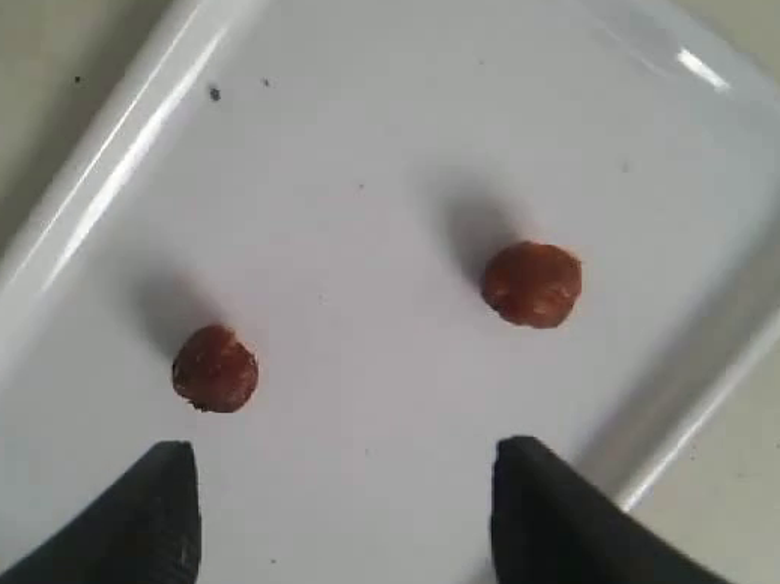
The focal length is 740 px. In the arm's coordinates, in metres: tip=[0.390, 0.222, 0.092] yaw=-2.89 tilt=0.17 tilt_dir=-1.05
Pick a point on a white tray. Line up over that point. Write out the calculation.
White tray: at (456, 105)
Where the gripper would land: (354, 327)
Error right in the image ≈ 0.028 m
Error up in the image ≈ 0.067 m
Image right, in the arm's axes = (cos(yaw), sin(yaw)) = (cos(-2.89), sin(-2.89)) = (-0.969, -0.249)
Image up, in the arm's axes = (-sin(yaw), cos(yaw)) = (0.249, -0.969)
Move = error right · image right + error up · image up = 0.028 · (-0.969, -0.249) + 0.067 · (0.249, -0.969) = (-0.010, -0.072) m
New position = tip + move = (0.390, 0.222) + (-0.010, -0.072) = (0.380, 0.150) m
Distance to move = √((-0.010)² + (-0.072)²) = 0.073 m
Lined up to begin with (within 0.02 m)? 0.073 ≥ 0.02, so no
